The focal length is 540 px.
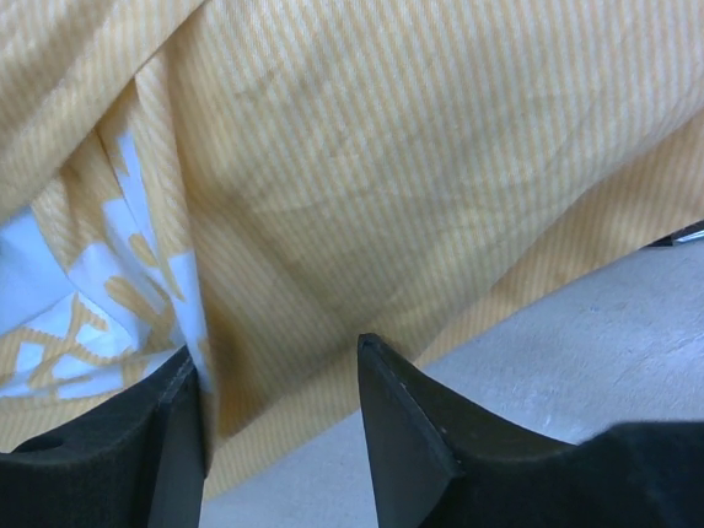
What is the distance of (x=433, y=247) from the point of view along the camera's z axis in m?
0.128

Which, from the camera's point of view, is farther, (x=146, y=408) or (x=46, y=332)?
(x=46, y=332)

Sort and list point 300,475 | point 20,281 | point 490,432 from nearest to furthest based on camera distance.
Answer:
point 490,432 < point 20,281 < point 300,475

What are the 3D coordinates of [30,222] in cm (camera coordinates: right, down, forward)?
(-8.0, -1.0, 12.4)

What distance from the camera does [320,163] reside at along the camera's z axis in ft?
0.370

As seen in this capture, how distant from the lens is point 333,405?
151mm

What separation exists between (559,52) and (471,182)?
0.031 metres

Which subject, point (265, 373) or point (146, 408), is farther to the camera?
point (265, 373)

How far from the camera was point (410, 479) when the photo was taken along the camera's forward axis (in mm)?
90

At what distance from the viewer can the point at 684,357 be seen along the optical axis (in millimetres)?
192

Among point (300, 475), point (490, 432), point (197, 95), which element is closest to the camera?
point (490, 432)

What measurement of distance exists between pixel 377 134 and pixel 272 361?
6.1 cm

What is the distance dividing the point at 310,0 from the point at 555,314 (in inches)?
5.86

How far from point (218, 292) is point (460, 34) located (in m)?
0.074

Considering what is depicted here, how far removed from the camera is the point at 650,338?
0.194 m

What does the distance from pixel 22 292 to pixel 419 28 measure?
0.381 ft

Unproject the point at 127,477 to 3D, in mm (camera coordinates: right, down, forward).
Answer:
(-29, 28, 67)

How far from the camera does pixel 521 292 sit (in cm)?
17.6

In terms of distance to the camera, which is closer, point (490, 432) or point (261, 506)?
point (490, 432)

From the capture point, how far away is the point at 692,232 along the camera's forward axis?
0.603ft

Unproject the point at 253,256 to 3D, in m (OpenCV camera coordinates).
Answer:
(-0.023, -0.002, 0.120)

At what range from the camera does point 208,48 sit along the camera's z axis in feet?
0.327

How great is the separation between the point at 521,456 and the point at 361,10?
8.1cm
